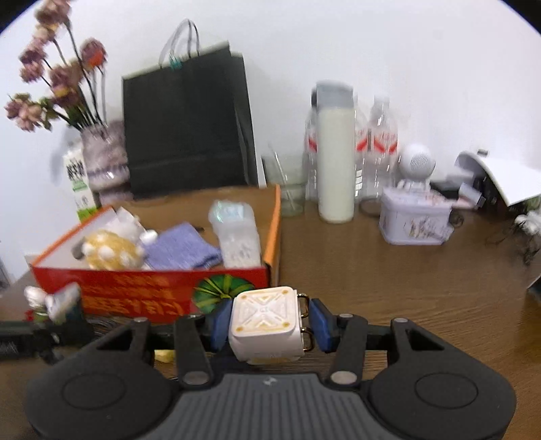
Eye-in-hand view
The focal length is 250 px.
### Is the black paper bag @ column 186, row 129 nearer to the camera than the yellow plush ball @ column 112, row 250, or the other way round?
The yellow plush ball.

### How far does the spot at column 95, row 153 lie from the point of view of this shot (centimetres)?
41.1 centimetres.

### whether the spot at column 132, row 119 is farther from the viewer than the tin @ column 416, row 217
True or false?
True.

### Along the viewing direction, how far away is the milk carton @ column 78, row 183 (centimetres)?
47.3 centimetres.

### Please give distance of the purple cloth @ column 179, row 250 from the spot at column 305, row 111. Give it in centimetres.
35.9 centimetres.

